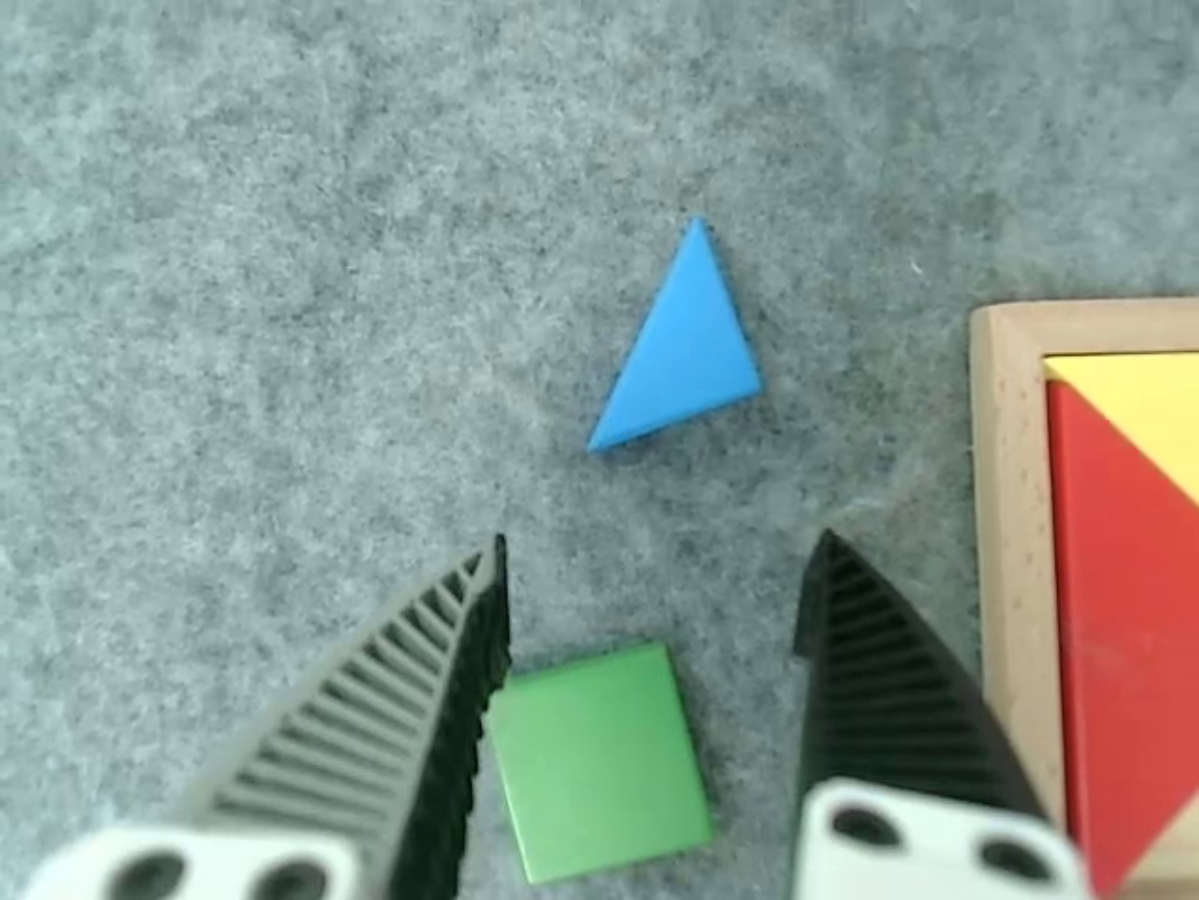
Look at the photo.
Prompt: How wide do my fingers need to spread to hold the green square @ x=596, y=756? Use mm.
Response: I'd put it at 34 mm.

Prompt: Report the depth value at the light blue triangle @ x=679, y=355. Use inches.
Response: 6.0 in.

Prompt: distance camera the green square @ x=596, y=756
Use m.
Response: It's about 0.153 m away.

